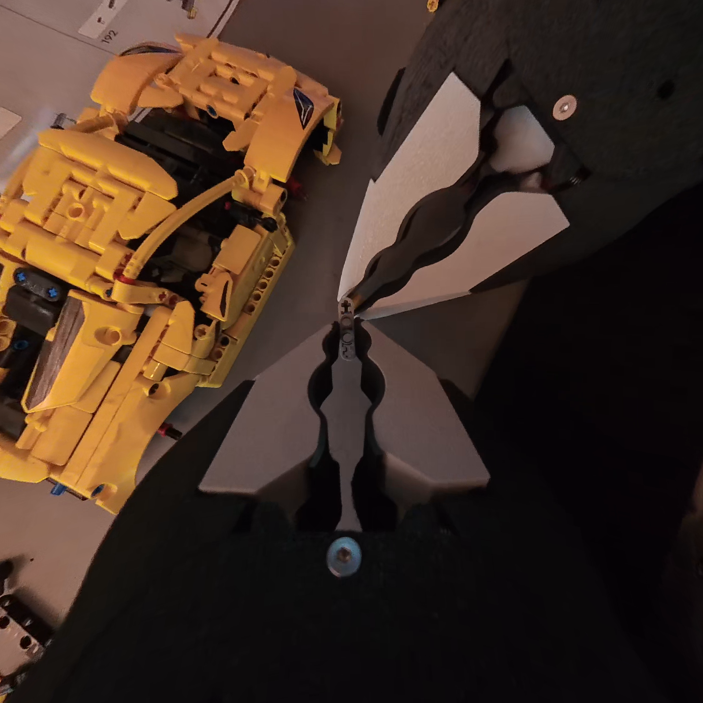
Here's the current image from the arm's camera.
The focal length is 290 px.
- dist pixel <551, 671> to pixel <670, 665>?
a) 10.9 centimeters b) 17.6 centimeters
- b)
- dist pixel <509, 94> to pixel <94, 365>?
a) 18.3 centimeters b) 88.2 centimeters c) 40.2 centimeters
- a)
- dist pixel <241, 219> to pixel <410, 138>?
a) 8.7 centimeters b) 4.0 centimeters c) 1.9 centimeters d) 18.6 centimeters
- a)
